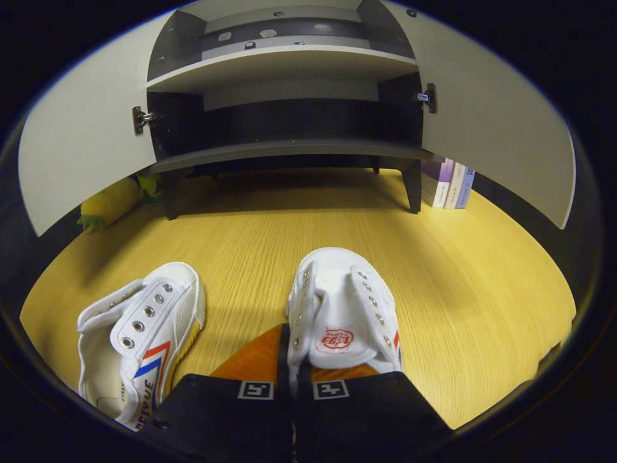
line length the surface at column 272, row 83 to the surface at column 201, row 92	20 cm
the surface at column 117, row 243 depth from viewpoint	27 cm
spatial distance the surface at column 117, row 243 to the surface at column 160, row 106	32 cm
distant one of the surface at column 201, row 92, the surface at column 213, row 256	the surface at column 201, row 92
depth to the surface at column 227, row 187	48 cm
the surface at column 272, row 83 depth beyond the surface at column 272, row 243	13 cm
